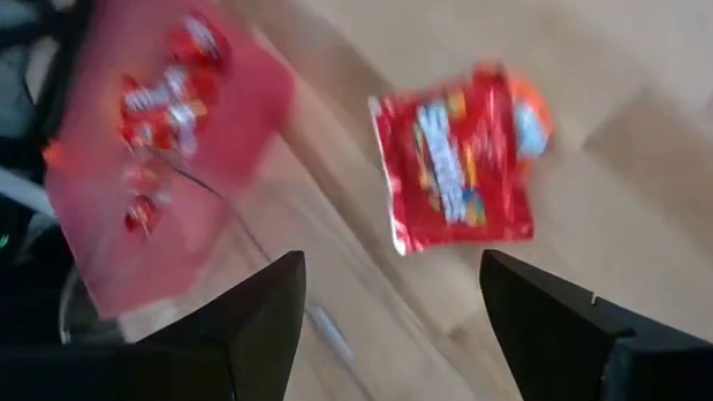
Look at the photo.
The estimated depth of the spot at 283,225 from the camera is twenty-nine centimetres.
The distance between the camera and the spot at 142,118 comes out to thirty-five centimetres.
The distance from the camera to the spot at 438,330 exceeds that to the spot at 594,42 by four centimetres.
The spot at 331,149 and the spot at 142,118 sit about twenty centimetres from each other.
